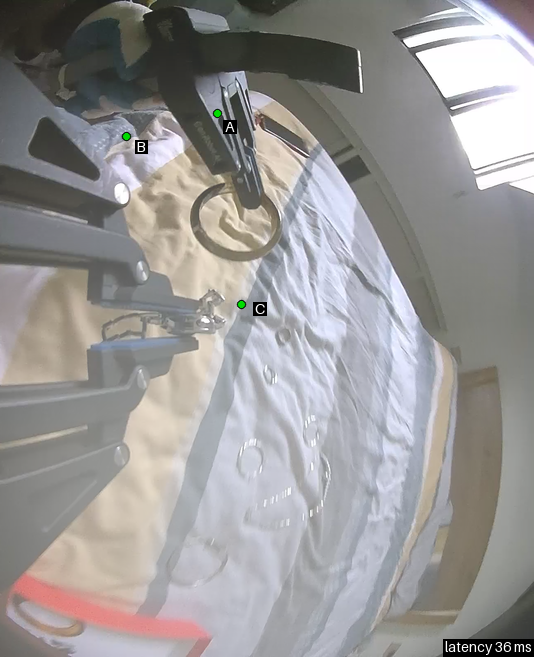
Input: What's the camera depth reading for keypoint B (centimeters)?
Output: 20.5
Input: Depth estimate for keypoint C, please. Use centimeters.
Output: 27.5
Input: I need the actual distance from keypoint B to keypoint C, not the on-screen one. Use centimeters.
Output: 25.3
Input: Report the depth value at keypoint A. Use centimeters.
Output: 9.6
